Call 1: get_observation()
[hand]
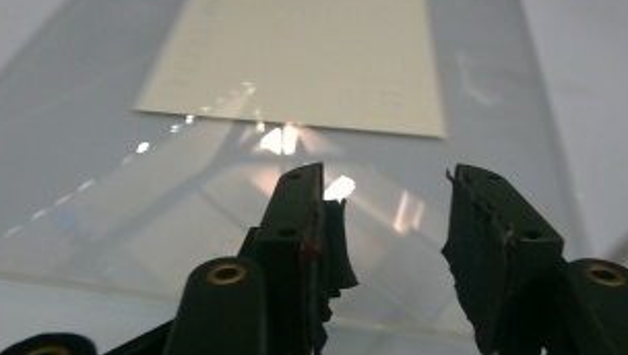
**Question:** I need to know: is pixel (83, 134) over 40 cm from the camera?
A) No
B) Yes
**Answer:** A

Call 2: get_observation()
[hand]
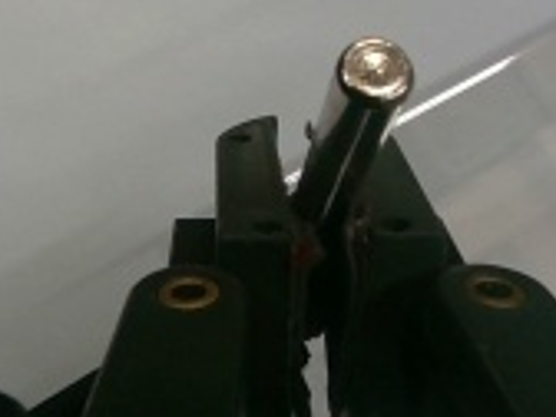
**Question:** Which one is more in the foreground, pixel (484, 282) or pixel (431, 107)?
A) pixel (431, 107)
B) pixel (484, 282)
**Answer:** B

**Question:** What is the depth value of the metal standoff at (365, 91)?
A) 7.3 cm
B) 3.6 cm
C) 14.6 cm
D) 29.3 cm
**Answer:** A

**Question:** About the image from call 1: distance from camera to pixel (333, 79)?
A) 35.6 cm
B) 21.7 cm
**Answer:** B

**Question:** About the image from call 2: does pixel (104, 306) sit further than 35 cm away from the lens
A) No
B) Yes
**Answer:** A

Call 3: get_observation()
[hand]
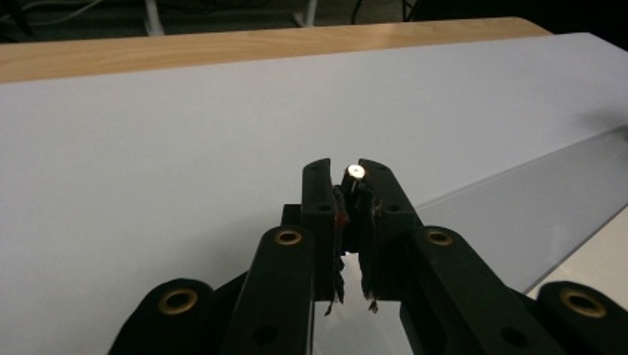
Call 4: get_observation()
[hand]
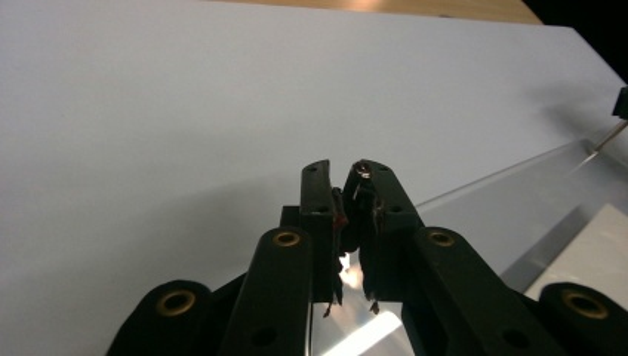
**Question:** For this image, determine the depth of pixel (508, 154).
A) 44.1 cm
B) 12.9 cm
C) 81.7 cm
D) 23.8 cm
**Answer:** D

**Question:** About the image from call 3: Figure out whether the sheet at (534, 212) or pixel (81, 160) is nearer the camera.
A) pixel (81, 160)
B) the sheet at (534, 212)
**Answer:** A

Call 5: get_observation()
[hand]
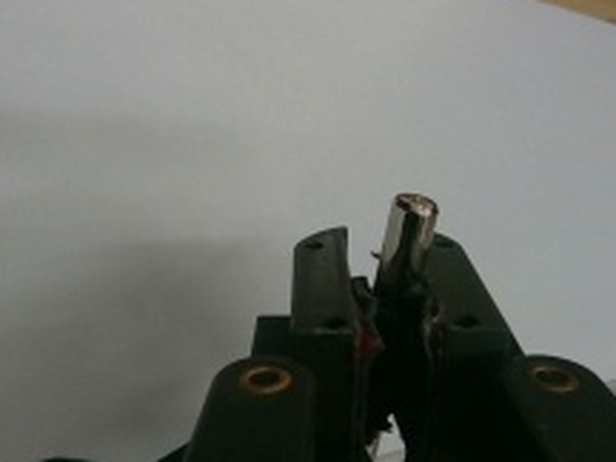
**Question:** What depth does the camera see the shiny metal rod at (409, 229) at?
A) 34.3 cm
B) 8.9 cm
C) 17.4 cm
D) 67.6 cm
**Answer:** B

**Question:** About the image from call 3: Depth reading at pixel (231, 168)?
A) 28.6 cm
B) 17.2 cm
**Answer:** B

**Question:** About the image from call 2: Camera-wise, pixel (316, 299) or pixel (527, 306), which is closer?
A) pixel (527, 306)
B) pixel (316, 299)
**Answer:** A

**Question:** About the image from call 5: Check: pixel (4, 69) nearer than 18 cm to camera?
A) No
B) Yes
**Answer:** B

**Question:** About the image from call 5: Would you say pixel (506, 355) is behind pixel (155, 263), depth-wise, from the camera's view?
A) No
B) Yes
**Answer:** A

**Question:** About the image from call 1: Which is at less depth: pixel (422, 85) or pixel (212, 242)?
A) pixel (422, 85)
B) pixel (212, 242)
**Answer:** B

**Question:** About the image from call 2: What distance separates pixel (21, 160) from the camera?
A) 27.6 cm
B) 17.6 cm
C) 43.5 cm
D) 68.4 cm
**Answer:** B

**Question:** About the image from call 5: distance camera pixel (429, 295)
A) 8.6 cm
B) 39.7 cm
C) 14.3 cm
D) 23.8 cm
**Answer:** A

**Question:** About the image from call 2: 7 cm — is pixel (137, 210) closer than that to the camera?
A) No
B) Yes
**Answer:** A

